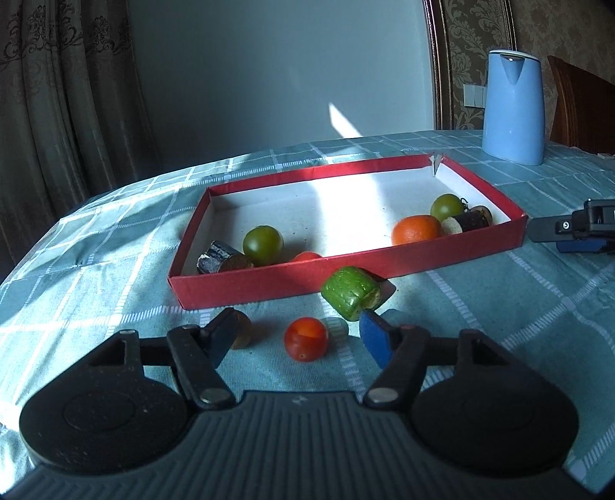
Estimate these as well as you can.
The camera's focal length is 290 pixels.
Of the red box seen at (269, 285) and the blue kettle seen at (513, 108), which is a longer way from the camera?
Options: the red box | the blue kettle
the blue kettle
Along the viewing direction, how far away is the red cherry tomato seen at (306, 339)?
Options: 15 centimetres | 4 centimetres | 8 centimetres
15 centimetres
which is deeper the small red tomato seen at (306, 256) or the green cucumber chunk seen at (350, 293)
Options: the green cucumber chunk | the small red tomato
the small red tomato
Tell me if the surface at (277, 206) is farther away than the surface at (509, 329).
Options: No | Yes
Yes
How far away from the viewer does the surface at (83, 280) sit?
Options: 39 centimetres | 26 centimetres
26 centimetres
